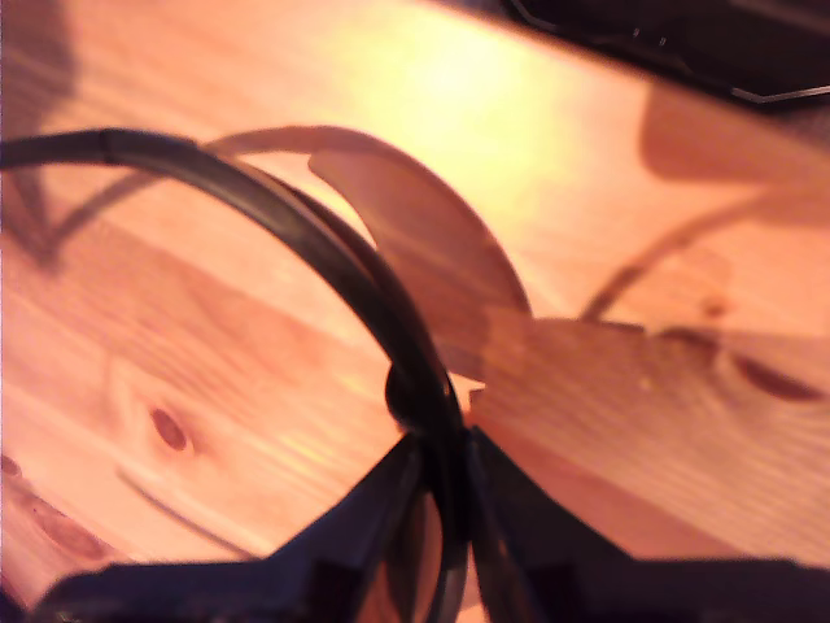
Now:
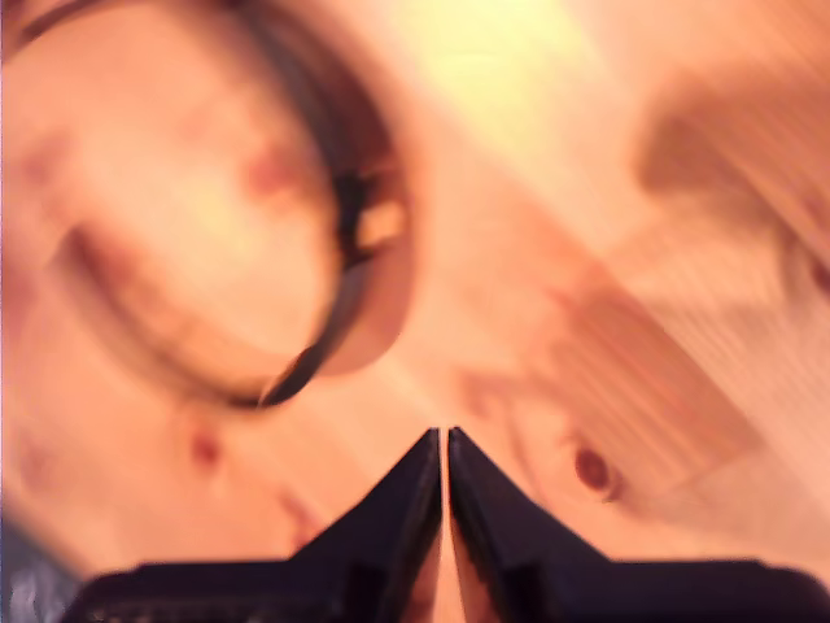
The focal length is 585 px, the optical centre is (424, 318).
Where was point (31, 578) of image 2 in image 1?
out of view
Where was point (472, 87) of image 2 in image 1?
hidden
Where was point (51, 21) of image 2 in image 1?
out of view
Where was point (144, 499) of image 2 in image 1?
out of view
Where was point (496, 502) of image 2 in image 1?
on the gripper
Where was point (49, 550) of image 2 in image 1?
out of view
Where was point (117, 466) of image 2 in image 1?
out of view
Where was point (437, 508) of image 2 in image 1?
on the gripper
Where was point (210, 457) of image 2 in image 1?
out of view
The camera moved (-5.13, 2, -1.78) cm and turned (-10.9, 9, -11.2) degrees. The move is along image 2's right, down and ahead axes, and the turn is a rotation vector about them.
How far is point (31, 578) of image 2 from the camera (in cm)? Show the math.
In image 1: out of view, so can't triangulate
Depth by eye: about 38.6 cm
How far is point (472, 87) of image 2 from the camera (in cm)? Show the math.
In image 1: hidden, so can't triangulate
Depth by eye: about 16.1 cm
